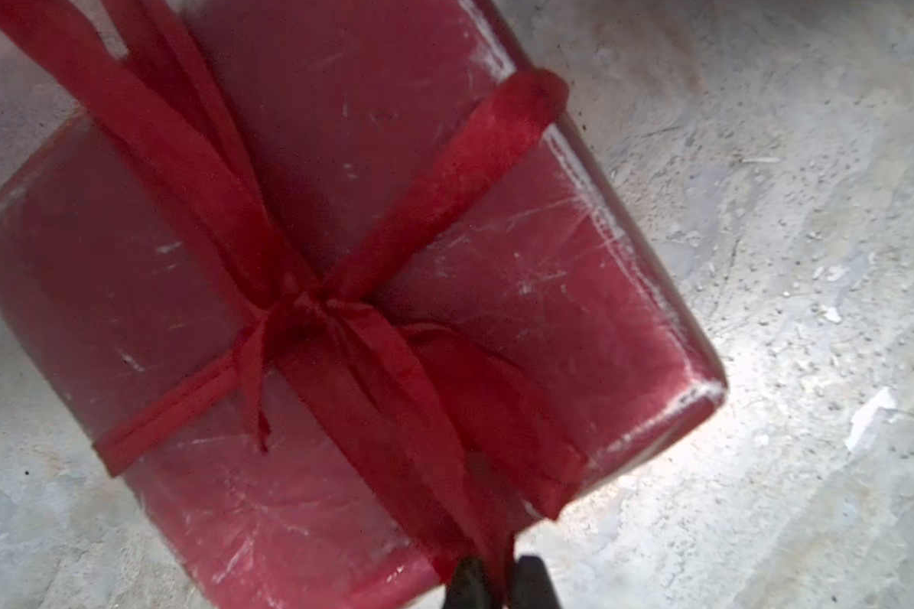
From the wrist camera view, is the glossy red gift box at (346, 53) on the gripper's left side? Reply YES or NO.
YES
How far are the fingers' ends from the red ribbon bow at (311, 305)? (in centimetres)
6.1 cm
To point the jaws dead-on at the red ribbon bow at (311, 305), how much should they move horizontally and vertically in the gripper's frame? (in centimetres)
left: 3.9 cm; up: 3.6 cm
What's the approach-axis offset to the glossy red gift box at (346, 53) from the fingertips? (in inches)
2.1 in
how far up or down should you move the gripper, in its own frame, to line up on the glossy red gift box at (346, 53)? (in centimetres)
up: 8.0 cm
